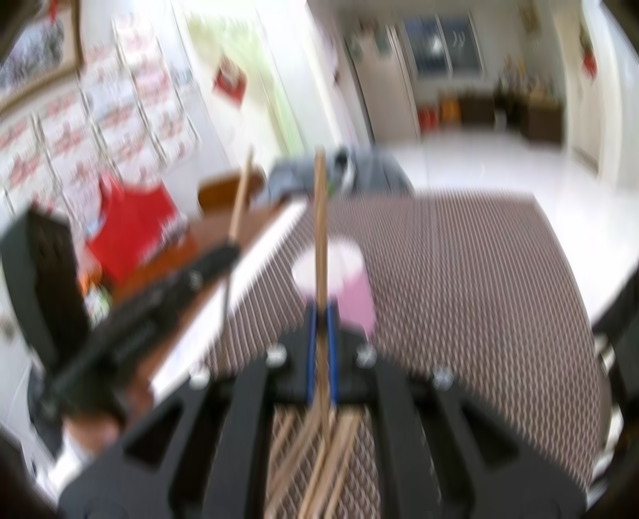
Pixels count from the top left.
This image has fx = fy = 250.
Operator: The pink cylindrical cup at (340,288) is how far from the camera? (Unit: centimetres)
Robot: 23.4 centimeters.
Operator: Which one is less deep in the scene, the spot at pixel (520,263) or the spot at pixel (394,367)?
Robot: The spot at pixel (394,367).
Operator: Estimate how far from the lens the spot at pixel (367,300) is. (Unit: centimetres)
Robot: 26.1 centimeters.
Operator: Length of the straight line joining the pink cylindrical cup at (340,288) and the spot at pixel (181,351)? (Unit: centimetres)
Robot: 31.6 centimeters.
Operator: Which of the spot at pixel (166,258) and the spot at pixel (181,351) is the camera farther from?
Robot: The spot at pixel (166,258).
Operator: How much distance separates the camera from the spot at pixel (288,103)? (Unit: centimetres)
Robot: 206.2 centimeters.
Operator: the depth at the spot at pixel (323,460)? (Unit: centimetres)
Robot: 18.7 centimeters.
